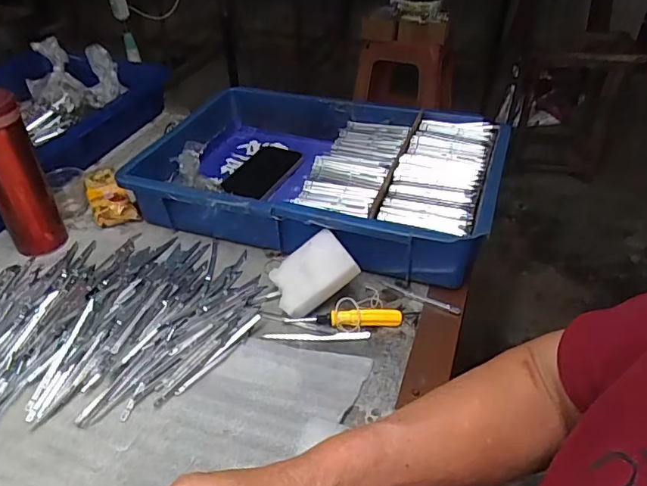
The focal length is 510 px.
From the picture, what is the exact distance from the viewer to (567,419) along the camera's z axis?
12.84 inches

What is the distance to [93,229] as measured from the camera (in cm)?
63.1

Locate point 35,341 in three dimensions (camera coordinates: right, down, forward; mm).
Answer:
(-266, 90, 460)

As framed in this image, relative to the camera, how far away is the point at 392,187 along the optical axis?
569 millimetres

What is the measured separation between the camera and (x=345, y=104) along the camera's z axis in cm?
71.0

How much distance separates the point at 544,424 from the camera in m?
0.33

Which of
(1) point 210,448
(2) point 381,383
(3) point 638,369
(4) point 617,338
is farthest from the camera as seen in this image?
(2) point 381,383

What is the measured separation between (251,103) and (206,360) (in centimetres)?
43.3

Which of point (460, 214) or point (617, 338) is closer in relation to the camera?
point (617, 338)

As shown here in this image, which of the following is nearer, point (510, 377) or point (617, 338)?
point (617, 338)

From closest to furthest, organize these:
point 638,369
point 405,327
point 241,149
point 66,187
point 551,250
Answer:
1. point 638,369
2. point 405,327
3. point 66,187
4. point 241,149
5. point 551,250

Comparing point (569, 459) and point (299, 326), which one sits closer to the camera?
point (569, 459)

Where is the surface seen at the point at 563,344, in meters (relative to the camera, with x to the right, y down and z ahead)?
(0.153, 0.064, 0.326)

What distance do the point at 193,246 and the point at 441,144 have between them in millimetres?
325

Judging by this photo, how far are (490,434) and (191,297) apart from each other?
314mm

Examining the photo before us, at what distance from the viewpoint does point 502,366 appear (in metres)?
0.34

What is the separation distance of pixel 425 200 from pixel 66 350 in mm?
385

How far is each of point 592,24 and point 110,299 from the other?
168.9cm

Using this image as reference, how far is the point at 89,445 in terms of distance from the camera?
1.325 ft

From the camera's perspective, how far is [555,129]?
1792 mm

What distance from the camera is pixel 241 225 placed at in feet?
1.88

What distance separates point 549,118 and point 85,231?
1.70 metres

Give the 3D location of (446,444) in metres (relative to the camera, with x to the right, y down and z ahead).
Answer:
(0.076, 0.124, 0.314)
